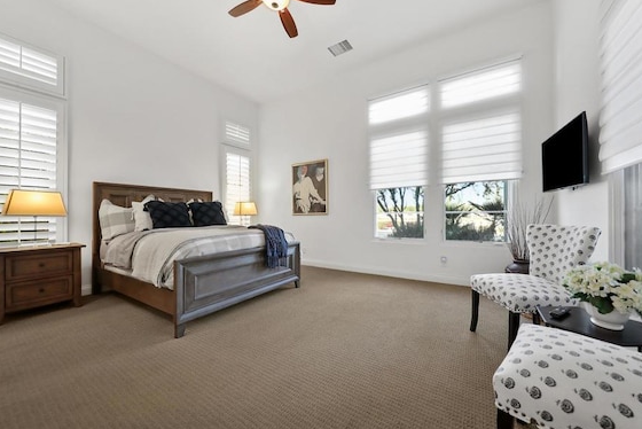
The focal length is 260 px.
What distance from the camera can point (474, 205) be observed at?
11.4 ft

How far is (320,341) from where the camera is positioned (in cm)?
204

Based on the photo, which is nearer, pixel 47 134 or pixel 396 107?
pixel 47 134

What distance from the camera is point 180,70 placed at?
4.32 m

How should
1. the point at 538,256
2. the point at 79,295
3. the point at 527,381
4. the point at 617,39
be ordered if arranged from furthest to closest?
the point at 79,295, the point at 538,256, the point at 617,39, the point at 527,381

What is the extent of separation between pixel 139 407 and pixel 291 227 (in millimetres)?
3928

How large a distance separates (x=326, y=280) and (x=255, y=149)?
327 cm

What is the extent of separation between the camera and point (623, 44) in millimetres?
1537

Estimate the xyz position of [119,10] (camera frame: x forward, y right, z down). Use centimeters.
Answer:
(318, -235, -238)

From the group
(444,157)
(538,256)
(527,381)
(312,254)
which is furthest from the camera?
(312,254)

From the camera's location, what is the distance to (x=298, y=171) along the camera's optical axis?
5076mm

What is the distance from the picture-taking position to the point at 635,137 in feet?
4.61

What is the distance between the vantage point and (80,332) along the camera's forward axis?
223cm

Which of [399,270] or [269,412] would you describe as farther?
[399,270]

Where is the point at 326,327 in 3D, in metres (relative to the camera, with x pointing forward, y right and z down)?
(2.28, 0.05, 0.98)

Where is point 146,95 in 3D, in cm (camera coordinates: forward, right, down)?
(391, -252, -171)

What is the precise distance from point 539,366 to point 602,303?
2.05 feet

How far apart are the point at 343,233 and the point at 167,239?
2774mm

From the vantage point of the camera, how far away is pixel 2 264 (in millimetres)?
2372

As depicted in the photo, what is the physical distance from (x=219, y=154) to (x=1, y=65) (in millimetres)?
2574

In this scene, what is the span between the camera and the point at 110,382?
1.57 m

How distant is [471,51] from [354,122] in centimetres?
181

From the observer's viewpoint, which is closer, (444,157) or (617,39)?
(617,39)
